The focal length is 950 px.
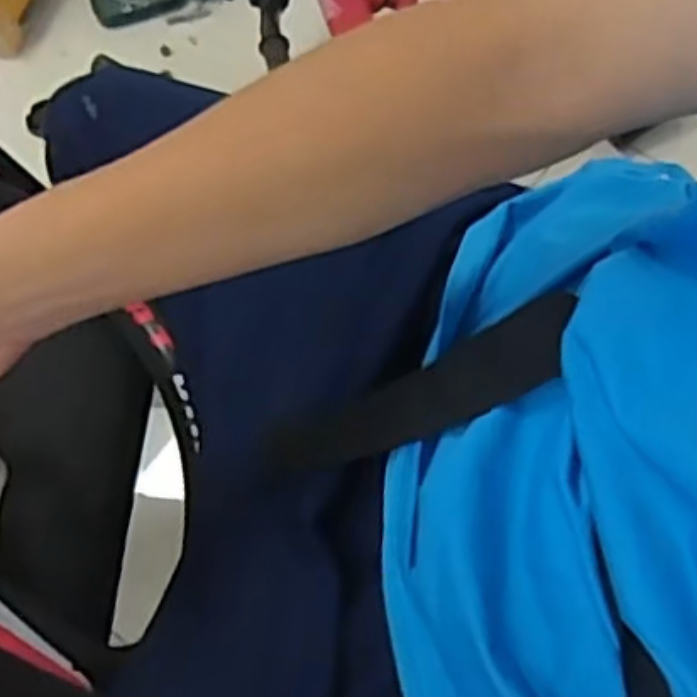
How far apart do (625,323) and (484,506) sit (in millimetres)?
104

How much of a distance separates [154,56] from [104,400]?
807mm

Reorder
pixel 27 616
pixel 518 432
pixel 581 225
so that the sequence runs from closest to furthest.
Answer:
pixel 518 432
pixel 581 225
pixel 27 616

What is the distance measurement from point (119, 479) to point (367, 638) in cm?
20.9

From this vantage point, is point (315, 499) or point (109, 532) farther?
point (109, 532)

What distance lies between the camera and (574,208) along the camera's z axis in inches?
18.99

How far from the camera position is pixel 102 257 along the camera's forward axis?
14.43 inches

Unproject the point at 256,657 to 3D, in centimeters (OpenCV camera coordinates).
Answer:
(-4.3, 15.0, 48.0)

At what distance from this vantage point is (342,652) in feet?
1.51

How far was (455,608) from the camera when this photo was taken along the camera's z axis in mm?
400

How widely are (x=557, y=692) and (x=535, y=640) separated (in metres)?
0.02

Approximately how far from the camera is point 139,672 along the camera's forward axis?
1.734 ft

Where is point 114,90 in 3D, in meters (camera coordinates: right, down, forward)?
(-0.165, -0.185, 0.691)

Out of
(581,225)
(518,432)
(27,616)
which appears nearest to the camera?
(518,432)

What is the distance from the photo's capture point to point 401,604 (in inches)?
17.31

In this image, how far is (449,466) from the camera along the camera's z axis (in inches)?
16.03

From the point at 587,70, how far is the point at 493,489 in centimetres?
17.5

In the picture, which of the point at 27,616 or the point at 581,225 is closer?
the point at 581,225

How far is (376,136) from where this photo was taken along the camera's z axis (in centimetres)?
32.5

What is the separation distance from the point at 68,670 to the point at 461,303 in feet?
0.95

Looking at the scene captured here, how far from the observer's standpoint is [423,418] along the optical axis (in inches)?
17.22

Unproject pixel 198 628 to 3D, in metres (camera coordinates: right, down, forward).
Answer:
(-0.074, 0.143, 0.508)
